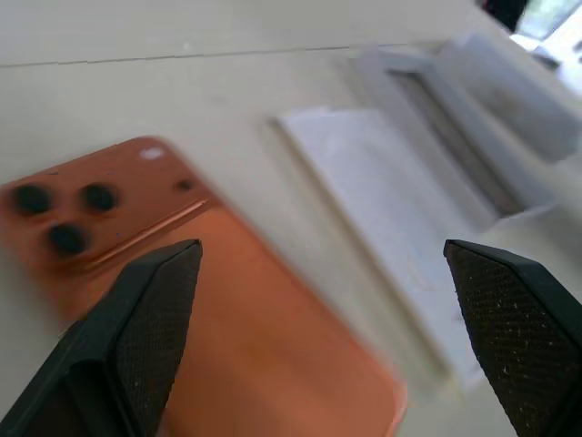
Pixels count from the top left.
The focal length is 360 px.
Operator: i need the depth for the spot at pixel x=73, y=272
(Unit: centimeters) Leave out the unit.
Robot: 11.8
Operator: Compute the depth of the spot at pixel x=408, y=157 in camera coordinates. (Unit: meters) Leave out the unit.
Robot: 0.268
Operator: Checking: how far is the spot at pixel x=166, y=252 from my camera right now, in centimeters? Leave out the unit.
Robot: 8.6
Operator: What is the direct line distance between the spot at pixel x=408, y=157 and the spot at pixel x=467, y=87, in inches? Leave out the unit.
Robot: 8.0
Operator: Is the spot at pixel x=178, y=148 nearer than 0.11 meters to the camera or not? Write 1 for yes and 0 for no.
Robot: 0
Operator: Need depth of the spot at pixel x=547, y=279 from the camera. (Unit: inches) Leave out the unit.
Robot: 2.8
